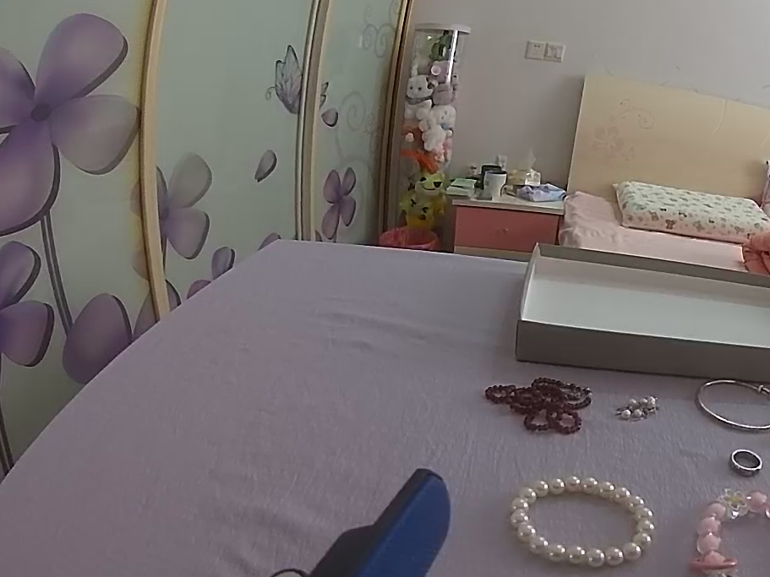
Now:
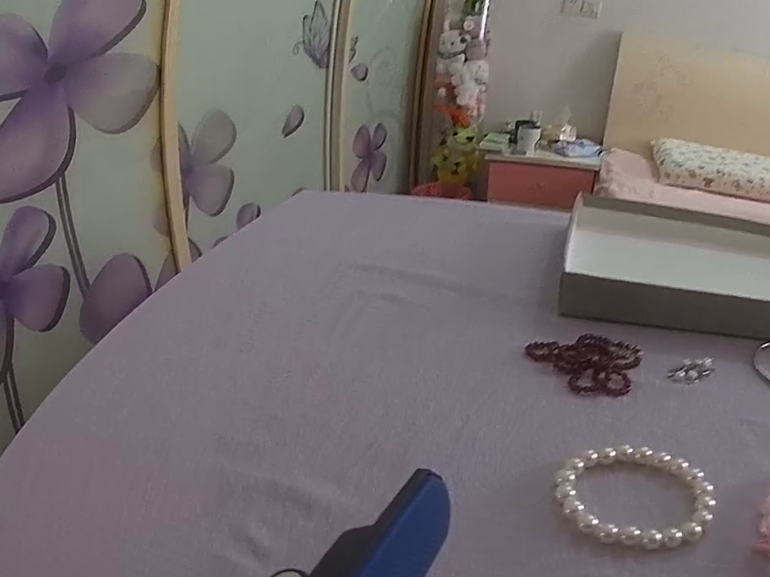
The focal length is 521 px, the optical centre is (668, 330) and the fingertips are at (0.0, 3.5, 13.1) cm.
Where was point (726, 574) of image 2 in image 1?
out of view
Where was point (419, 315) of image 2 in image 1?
[387, 361]
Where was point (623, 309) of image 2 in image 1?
[576, 354]
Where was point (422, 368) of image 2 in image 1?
[391, 410]
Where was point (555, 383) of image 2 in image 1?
[512, 422]
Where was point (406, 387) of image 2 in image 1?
[378, 426]
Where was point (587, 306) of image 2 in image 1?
[542, 351]
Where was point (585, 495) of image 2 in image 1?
[537, 520]
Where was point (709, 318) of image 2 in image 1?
[657, 359]
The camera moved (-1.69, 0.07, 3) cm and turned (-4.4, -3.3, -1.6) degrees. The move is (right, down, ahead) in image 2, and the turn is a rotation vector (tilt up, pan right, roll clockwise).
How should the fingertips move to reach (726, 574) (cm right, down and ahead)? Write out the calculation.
In image 1: out of view, so can't triangulate
Estimated depth ≈ 20.7 cm
Right of the camera ≈ 2.5 cm
Down from the camera ≈ 10.6 cm
Offset = (right, down, depth) - fingertips = (2.5, 10.6, 20.7) - (0.0, 3.5, 13.1) = (2.5, 7.1, 7.6) cm
Between the fingers? no
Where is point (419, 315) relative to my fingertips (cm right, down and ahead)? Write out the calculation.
In image 1: (387, 361)
Lens distortion: too large to triangulate
Estimated depth ≈ 33.2 cm
Right of the camera ≈ -17.2 cm
Down from the camera ≈ -1.0 cm
Offset = (right, down, depth) - fingertips = (-17.2, -1.0, 33.2) - (0.0, 3.5, 13.1) = (-17.2, -4.5, 20.1) cm
Between the fingers? no
